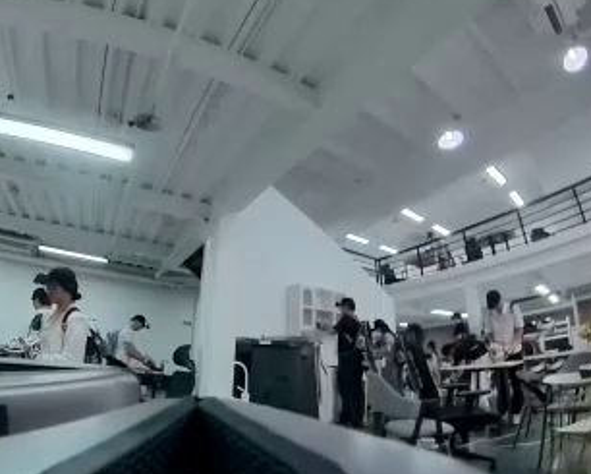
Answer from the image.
<question>what is distance of the spot at pixel (192,384) to the camera
[meters]</question>
<answer>approx. 1.76 m</answer>
<question>Say the depth of the spot at pixel (250,320). [meters]</question>
<answer>approx. 3.55 m</answer>
<question>depth from camera for the spot at pixel (275,362)
[meters]</question>
<answer>approx. 2.40 m</answer>
<question>Estimate depth: the spot at pixel (126,198). [meters]</question>
<answer>approx. 2.67 m</answer>
